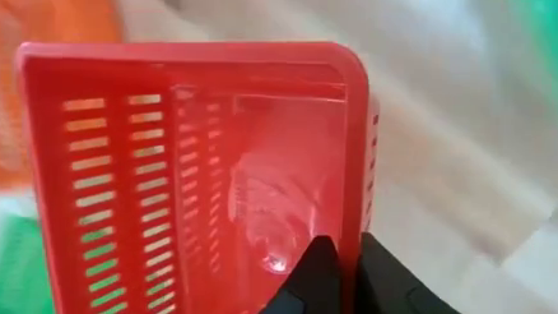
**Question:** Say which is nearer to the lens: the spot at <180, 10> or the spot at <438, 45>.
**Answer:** Should be the spot at <438, 45>.

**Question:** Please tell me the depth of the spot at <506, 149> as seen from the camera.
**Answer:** I'd estimate 8.7 in.

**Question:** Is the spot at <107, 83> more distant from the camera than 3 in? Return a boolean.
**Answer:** True

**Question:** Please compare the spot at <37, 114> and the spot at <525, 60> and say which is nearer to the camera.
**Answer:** The spot at <37, 114>, I think.

